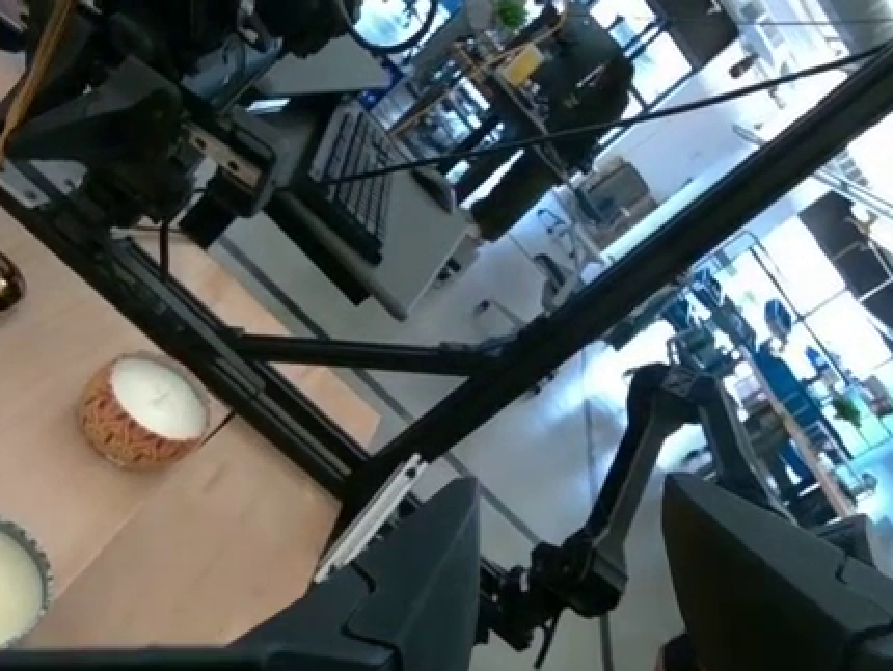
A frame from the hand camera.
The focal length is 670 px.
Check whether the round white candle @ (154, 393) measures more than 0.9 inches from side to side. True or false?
true
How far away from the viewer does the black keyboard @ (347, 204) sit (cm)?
roughly 92.8 centimetres
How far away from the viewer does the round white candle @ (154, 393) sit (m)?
roughly 0.361 metres
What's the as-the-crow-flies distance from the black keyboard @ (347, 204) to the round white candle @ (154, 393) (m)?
roughly 0.620 metres
